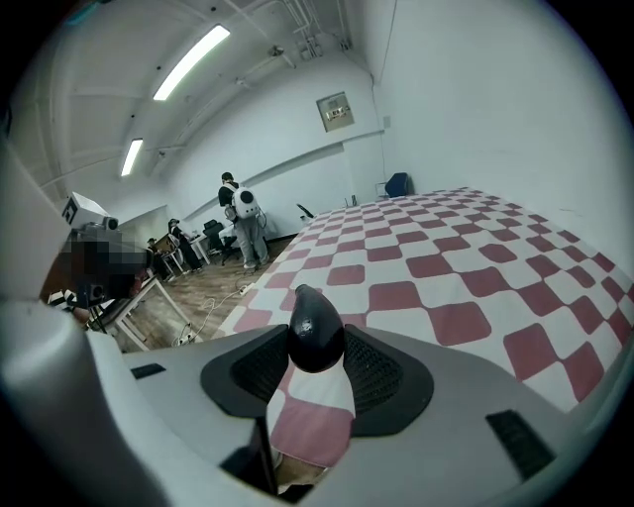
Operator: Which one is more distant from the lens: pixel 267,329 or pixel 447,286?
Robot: pixel 447,286
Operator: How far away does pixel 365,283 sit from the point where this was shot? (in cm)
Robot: 28.4 cm
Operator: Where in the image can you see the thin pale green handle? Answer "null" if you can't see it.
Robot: null
